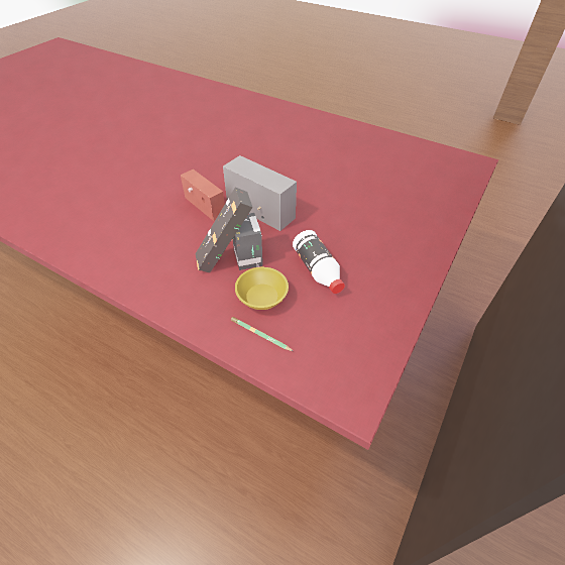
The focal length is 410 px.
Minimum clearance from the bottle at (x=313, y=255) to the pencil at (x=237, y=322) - 15.2 centimetres
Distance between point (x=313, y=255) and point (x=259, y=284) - 13.1 centimetres
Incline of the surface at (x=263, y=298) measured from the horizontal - 0°
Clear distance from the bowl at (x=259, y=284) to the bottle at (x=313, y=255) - 6.0 centimetres
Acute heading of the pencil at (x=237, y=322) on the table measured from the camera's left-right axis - 32°
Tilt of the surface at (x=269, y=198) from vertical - 0°
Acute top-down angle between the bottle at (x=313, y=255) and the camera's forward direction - 25°
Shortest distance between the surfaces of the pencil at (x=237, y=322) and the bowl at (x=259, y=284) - 3.2 centimetres
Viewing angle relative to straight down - 41°
